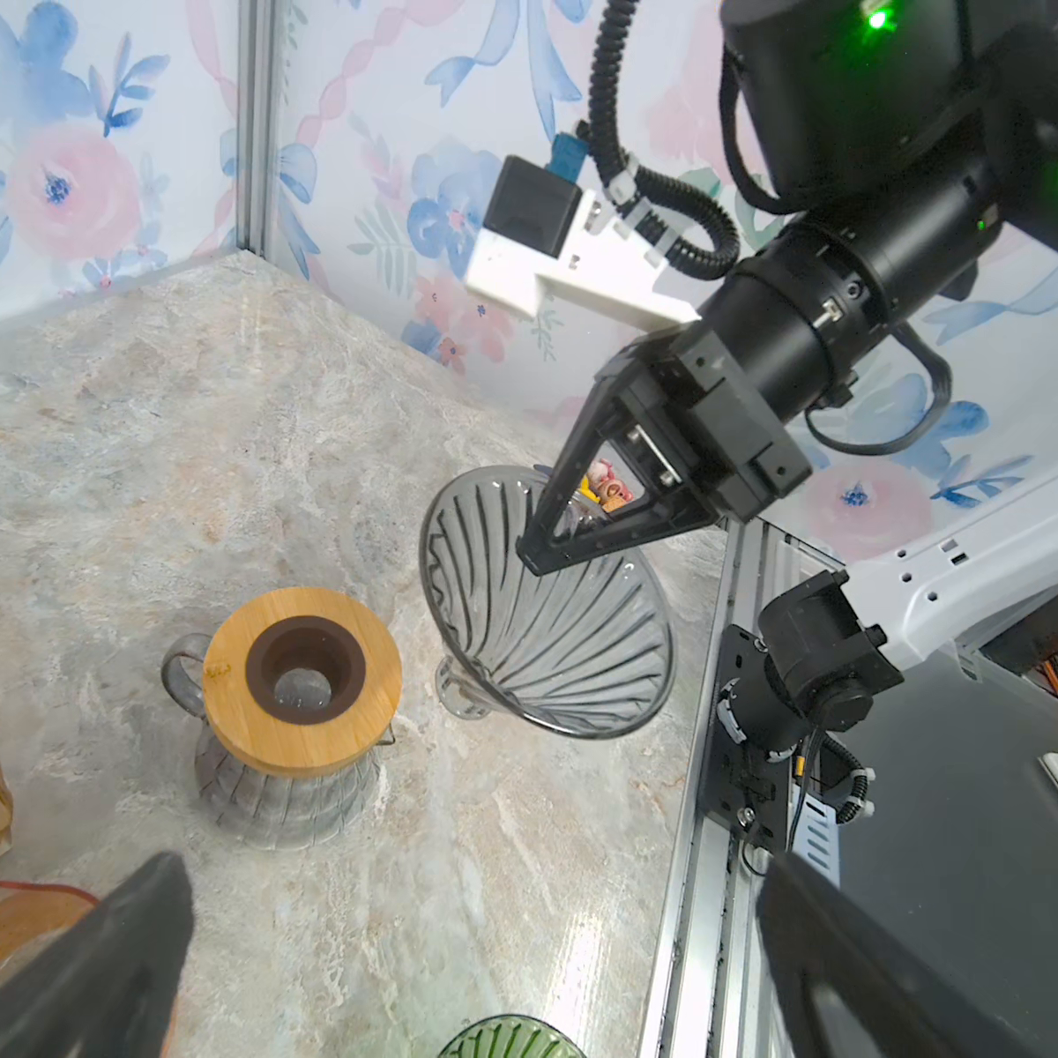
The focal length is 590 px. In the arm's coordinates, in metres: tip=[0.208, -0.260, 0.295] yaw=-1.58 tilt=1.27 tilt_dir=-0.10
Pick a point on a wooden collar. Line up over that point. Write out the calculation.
Wooden collar: at (302, 677)
Where the gripper would land: below the image
Error right in the image ≈ -0.042 m
Error up in the image ≈ 0.155 m
Image right, in the arm's axes = (cos(yaw), sin(yaw)) = (cos(-1.58), sin(-1.58)) = (-0.009, -1.000)
Image up, in the arm's axes = (-sin(yaw), cos(yaw)) = (1.000, -0.009)
Move = error right × image right + error up × image up = -0.042 × (-0.009, -1.000) + 0.155 × (1.000, -0.009) = (0.155, 0.041) m
Goal = tip + move = (0.208, -0.260) + (0.155, 0.041) = (0.363, -0.219) m
Distance to move = √(0.155² + 0.041²) = 0.160 m
Lined up before the move (within 0.02 m)? 0.160 ≥ 0.02, so no
